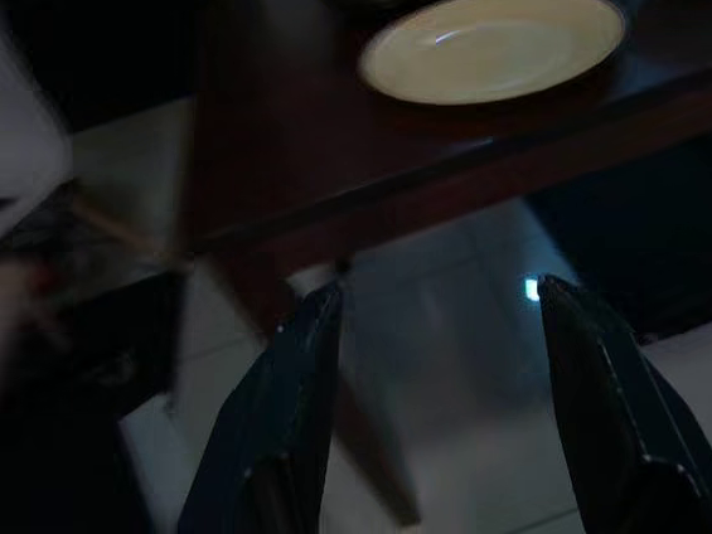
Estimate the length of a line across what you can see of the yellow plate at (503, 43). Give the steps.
Actual size ~ 22.0 cm
Opposite edges: (360, 72), (623, 19)
Size in the image = sqrt((623 - 360)**2 + (72 - 19)**2) = 268 px
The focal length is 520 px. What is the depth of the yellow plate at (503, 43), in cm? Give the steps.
Distance = focal length * actual size / size in the image = 520 * 22.0 / 268 = 42.7 cm
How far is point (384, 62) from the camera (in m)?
0.454
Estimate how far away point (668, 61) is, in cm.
37.8
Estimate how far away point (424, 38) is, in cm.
48.8
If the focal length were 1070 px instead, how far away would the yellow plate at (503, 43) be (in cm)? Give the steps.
Distance = focal length * actual size / size in the image = 1070 * 22.0 / 268 = 87.8 cm
